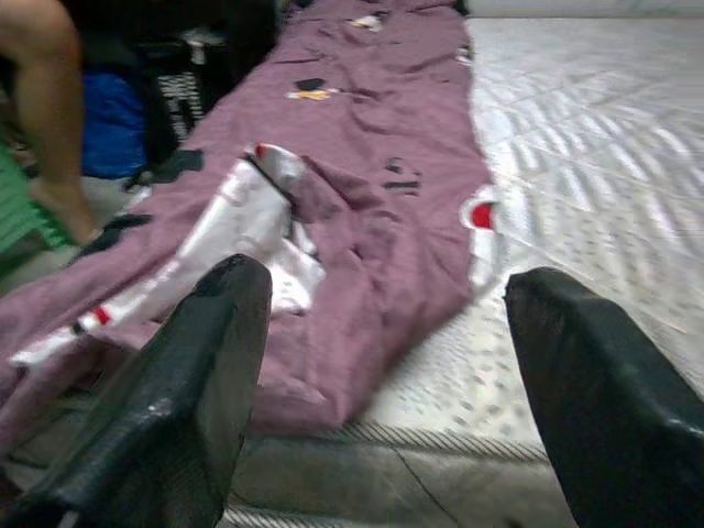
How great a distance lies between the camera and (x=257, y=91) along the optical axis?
789 mm

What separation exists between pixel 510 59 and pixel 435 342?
84.3cm

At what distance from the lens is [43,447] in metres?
0.311

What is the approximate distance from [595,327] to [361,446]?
0.235 m

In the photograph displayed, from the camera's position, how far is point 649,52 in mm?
986

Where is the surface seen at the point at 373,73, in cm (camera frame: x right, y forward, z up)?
(4.1, 77.9, 32.3)

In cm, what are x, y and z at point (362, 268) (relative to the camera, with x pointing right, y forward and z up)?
(0.8, 30.3, -0.6)

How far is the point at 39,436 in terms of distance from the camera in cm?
30.4

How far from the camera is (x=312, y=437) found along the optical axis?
28.2 centimetres

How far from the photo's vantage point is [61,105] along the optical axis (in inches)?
35.68

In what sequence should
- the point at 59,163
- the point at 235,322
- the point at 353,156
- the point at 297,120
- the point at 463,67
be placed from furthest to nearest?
the point at 59,163 > the point at 463,67 > the point at 297,120 > the point at 353,156 > the point at 235,322

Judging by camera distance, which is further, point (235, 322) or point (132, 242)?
point (132, 242)

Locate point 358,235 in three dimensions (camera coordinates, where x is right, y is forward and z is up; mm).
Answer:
(6, 339, 18)

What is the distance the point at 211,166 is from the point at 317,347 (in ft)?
1.190

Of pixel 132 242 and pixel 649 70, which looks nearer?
pixel 132 242

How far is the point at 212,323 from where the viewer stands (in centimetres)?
6.8

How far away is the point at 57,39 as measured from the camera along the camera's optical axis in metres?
0.842

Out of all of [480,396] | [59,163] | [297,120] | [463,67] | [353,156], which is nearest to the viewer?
[480,396]

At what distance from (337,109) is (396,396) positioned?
19.79 inches

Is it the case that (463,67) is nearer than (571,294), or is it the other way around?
(571,294)

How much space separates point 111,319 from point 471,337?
0.258 metres

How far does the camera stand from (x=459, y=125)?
61.1 centimetres

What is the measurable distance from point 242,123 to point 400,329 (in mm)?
489
